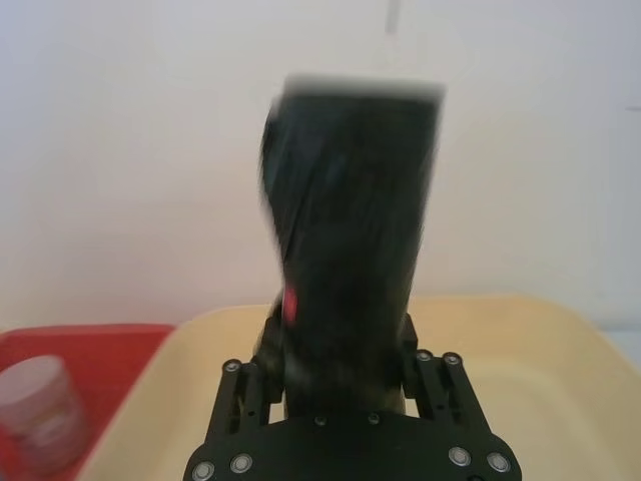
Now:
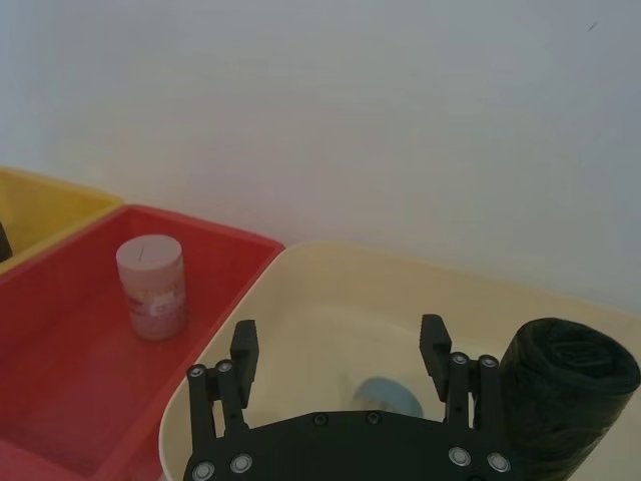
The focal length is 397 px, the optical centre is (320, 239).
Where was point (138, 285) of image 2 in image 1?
[16, 418]
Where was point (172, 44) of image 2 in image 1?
[17, 164]
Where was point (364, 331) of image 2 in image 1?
hidden
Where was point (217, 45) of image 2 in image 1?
[63, 155]
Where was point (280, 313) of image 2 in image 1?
[189, 395]
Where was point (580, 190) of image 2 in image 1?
[428, 199]
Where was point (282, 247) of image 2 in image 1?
[174, 327]
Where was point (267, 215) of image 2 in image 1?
[163, 300]
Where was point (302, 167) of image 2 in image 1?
[181, 246]
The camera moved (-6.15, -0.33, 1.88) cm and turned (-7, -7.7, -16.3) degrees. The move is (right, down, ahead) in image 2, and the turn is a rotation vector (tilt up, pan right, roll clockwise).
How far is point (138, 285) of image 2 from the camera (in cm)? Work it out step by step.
In image 1: (16, 418)
Lens distortion: small
Corrected for the turn = (16, 418) rotated by (7, 7.7, 16.3) degrees = (74, 277)
Shift in x = 74 − 138 = -64 px
Pixels from centre = 74 − 320 = -246 px
Depth = (focal length × move right − pixels from centre × move ahead) / shift = (397 × (-6.15) − (-246) × 1.88) / (-64) = (-2441.55 − (-462.48)) / (-64) = -1979.07 / (-64) = 30.9 cm
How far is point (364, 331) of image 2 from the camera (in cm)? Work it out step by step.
In image 1: hidden, so can't triangulate
Estimated depth ≈ 38.4 cm
